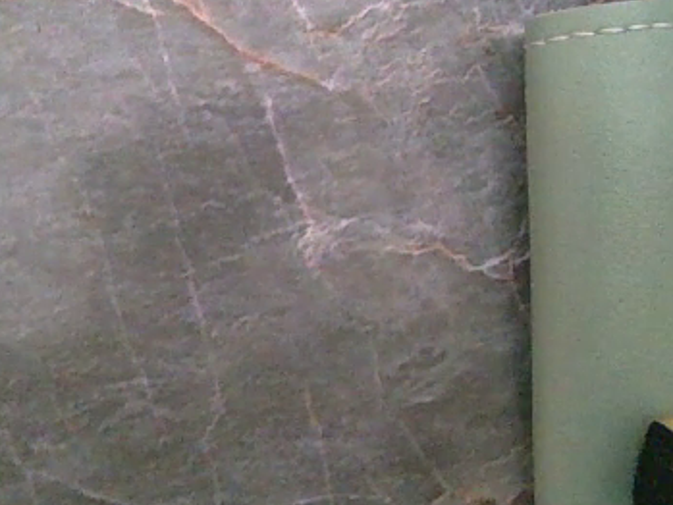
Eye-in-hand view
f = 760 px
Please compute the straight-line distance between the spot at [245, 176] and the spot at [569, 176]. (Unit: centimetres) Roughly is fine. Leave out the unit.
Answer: 4
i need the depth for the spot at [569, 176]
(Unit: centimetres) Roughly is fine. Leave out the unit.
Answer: 10
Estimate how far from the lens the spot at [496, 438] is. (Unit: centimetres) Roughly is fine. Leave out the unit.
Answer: 11
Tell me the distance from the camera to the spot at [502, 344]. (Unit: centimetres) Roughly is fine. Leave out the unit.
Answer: 11
